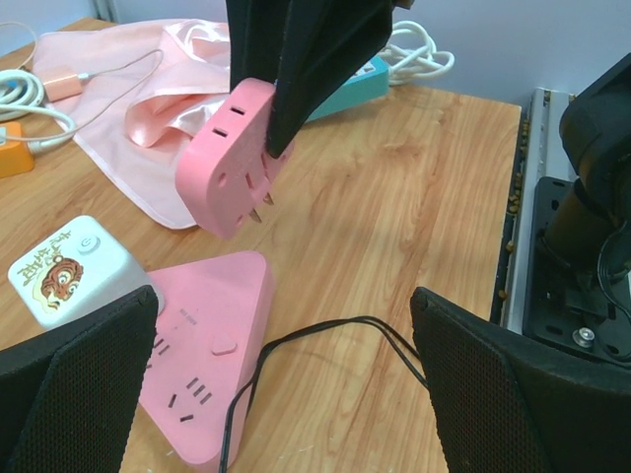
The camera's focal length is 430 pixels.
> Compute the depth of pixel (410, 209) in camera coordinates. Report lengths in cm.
40.5 cm
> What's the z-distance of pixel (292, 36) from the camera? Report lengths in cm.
16.3 cm
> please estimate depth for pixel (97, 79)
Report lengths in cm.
53.3 cm
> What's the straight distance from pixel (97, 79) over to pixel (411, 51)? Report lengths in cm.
39.9 cm
